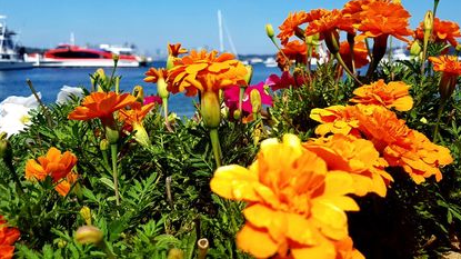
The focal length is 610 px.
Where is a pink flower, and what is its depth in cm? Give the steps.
Pixel: (246, 101)
Edge pixels: (224, 99), (270, 96)
Apparent size = sqrt((270 - 224)^2 + (99 - 96)^2) = 46 px
Real size: about 3.9 cm
Distance from the camera = focal length * real size / apparent size = 610 * 3.9 / 46 = 51.7 cm
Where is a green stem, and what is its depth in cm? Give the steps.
Pixel: (114, 170)
Edge pixels: (112, 143), (118, 205)
Apparent size = sqrt((118 - 112)^2 + (205 - 143)^2) = 62 px
Real size: about 4.0 cm
Distance from the camera = focal length * real size / apparent size = 610 * 4.0 / 62 = 39.4 cm
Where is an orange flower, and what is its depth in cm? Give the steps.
Pixel: (403, 145)
Edge pixels: (361, 113), (441, 173)
Apparent size = sqrt((441 - 361)^2 + (173 - 113)^2) = 100 px
Real size: about 5.6 cm
Distance from the camera = focal length * real size / apparent size = 610 * 5.6 / 100 = 34.2 cm
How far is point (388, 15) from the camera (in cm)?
45.0
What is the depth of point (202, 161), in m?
0.41
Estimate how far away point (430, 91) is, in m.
0.51
